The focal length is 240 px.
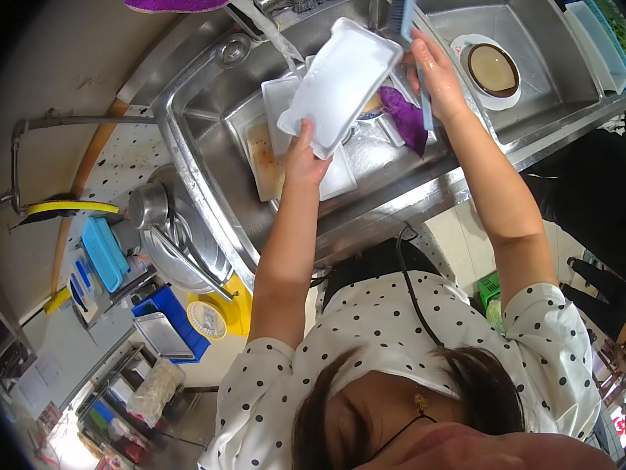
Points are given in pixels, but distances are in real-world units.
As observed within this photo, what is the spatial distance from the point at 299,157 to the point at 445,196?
0.901 ft

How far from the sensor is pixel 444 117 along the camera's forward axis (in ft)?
0.862

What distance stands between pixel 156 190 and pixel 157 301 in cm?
82.3

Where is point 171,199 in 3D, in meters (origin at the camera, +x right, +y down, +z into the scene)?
(-0.442, -0.110, 0.649)

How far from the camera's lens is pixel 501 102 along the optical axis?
44.4 centimetres

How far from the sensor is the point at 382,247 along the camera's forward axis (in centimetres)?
44.6

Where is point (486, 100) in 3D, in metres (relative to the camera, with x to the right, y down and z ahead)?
(0.458, -0.372, 0.448)

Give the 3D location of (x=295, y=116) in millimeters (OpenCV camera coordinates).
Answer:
(-32, -198, 369)

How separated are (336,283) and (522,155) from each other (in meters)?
0.480

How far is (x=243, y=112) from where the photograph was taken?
616 millimetres

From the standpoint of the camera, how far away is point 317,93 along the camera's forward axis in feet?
1.094

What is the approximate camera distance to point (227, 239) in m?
0.498

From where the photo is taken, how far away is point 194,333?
124.4 centimetres

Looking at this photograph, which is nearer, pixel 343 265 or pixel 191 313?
pixel 343 265

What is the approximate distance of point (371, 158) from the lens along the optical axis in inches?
23.33

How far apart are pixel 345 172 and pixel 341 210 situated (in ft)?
0.423

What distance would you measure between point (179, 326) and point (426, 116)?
58.01 inches

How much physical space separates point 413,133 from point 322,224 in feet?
1.235

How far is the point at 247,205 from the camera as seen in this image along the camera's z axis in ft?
1.991
